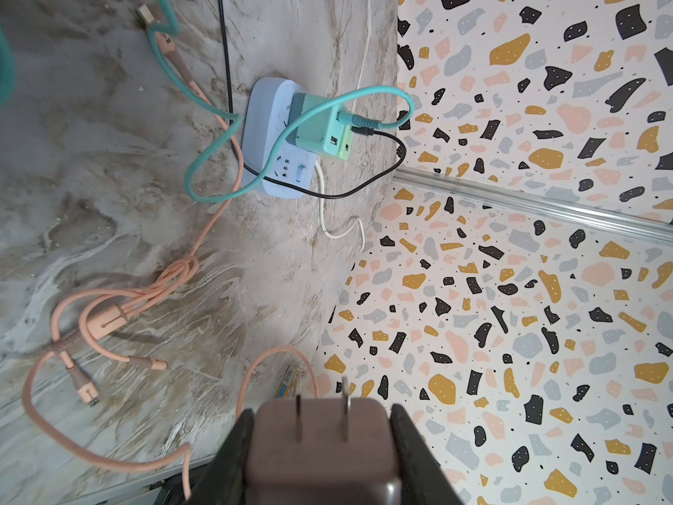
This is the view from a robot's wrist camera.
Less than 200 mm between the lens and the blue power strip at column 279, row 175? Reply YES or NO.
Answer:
NO
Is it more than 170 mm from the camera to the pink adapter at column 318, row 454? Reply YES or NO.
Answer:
NO
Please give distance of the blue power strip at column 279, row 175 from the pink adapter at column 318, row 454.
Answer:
~240 mm
